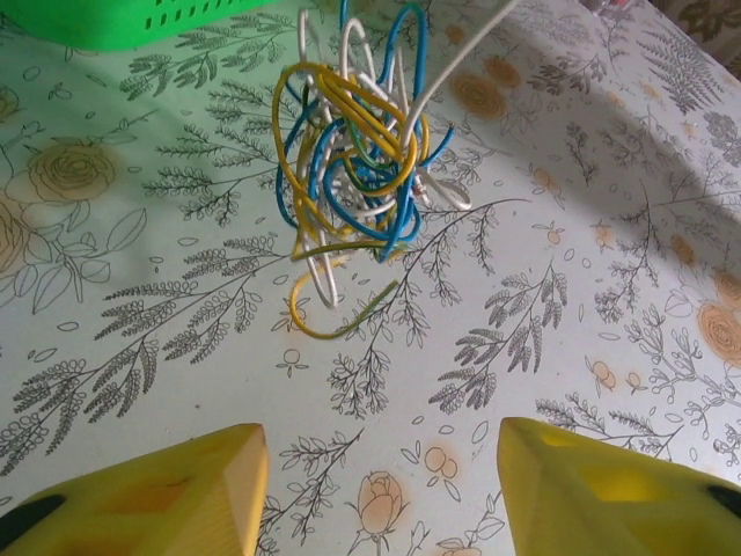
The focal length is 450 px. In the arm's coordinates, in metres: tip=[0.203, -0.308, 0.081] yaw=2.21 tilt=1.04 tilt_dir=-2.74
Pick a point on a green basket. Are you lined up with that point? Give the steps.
Green basket: at (78, 23)
Spot straight below the gripper: (310, 482)
Offset right in the picture: about -0.107 m
Offset up in the picture: about 0.152 m
Picture right, in the arm's axes = (cos(yaw), sin(yaw)) = (cos(2.21), sin(2.21)) = (-0.597, 0.803)
Picture up, in the arm's axes = (-sin(yaw), cos(yaw)) = (-0.803, -0.597)
Move = offset right * picture right + offset up * picture up = -0.107 * (-0.597, 0.803) + 0.152 * (-0.803, -0.597) = (-0.058, -0.177) m
Goal = tip + move = (0.203, -0.308) + (-0.058, -0.177) = (0.145, -0.485) m
Distance to move = sqrt((-0.058)^2 + (-0.177)^2) = 0.186 m
Lined up (within 0.02 m)? 0.186 >= 0.02, so no
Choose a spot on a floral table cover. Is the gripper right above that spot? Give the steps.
Floral table cover: at (572, 301)
Spot straight below the gripper: (310, 482)
Offset right in the picture: about 0.128 m
Offset up in the picture: about 0.087 m
Picture right, in the arm's axes = (cos(yaw), sin(yaw)) = (cos(2.21), sin(2.21)) = (-0.597, 0.803)
Picture up, in the arm's axes = (-sin(yaw), cos(yaw)) = (-0.803, -0.597)
Move = offset right * picture right + offset up * picture up = 0.128 * (-0.597, 0.803) + 0.087 * (-0.803, -0.597) = (-0.146, 0.051) m
Goal = tip + move = (0.203, -0.308) + (-0.146, 0.051) = (0.057, -0.257) m
Distance to move = sqrt((-0.146)^2 + 0.051^2) = 0.155 m
Lined up (within 0.02 m)? 0.155 >= 0.02, so no
